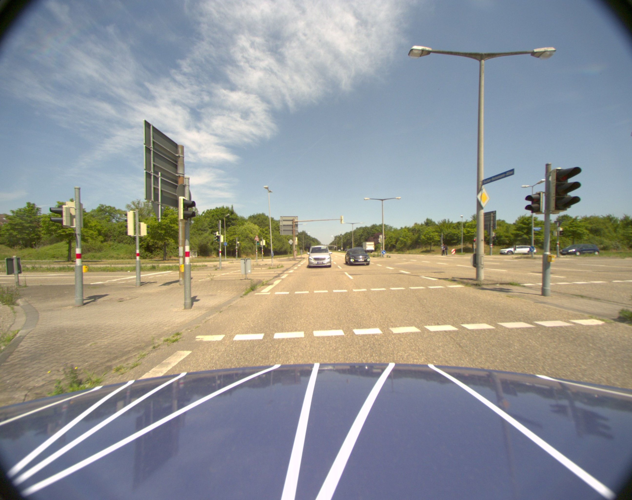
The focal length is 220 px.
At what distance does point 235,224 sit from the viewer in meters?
54.1

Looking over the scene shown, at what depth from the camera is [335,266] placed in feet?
64.2

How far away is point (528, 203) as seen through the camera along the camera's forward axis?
634cm

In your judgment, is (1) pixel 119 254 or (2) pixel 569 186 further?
(1) pixel 119 254

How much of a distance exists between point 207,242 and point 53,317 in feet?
123

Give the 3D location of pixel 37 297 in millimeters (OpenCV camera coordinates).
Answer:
(-10671, 1730, 8472)

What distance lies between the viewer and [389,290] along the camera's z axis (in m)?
8.47

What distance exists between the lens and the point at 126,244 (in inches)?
1559

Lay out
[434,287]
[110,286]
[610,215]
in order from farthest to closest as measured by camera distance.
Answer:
[610,215], [110,286], [434,287]

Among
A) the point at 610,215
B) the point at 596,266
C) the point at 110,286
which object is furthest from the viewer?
the point at 610,215

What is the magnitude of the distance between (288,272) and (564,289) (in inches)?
537

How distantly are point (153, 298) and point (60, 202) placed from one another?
33132mm

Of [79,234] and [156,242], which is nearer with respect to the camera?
[79,234]

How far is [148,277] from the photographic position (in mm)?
14536

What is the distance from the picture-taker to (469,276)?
11.6 metres

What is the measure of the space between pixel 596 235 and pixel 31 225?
388 feet

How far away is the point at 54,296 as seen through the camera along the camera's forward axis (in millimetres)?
8777

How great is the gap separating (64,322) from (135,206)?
53130 millimetres

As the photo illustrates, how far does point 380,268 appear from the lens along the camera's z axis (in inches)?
659

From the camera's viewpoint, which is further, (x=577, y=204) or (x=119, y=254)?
(x=119, y=254)

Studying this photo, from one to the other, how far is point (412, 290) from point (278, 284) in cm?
599

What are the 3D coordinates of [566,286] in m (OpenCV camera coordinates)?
(9.39, 1.28, 8.34)

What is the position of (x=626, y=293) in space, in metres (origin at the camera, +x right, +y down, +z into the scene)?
(9.82, 1.30, 7.05)
